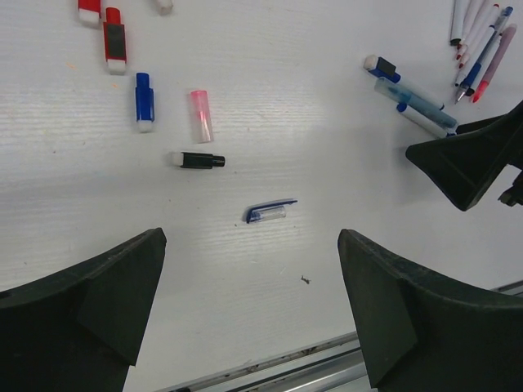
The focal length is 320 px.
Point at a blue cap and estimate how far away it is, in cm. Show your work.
Position in the image: (144, 93)
Endpoints: (145, 73), (145, 120)
Size in the image = 120 − 73 = 47 px
Actual size ≈ 3.3 cm
Distance from the camera = focal length × actual size ÷ size in the image = 320 × 3.3 ÷ 47 = 22.5 cm
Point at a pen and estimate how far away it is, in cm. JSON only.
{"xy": [509, 33], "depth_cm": 37.4}
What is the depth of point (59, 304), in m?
0.07
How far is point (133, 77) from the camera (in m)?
0.23
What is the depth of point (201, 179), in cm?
25.6
